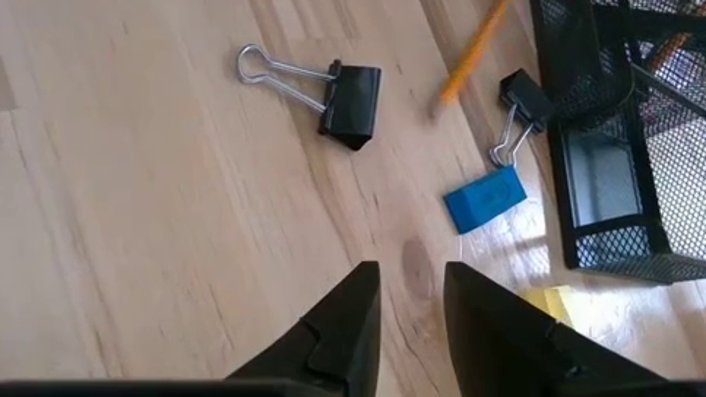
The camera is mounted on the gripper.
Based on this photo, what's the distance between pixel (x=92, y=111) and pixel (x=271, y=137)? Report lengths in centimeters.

5.7

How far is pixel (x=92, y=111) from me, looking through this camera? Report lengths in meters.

0.145

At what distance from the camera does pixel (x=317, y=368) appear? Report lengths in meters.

0.061

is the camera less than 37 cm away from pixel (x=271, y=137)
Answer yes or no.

Yes.

